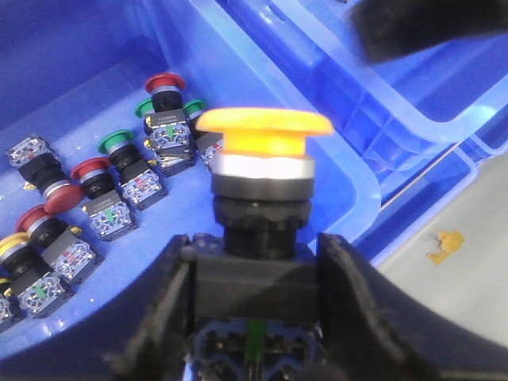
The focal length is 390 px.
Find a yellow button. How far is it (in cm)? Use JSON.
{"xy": [255, 131], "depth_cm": 10.4}
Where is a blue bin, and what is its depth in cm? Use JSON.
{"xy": [78, 59], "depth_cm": 41.0}
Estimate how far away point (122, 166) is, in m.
0.39
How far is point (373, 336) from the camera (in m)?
0.07
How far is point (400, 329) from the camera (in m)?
0.07
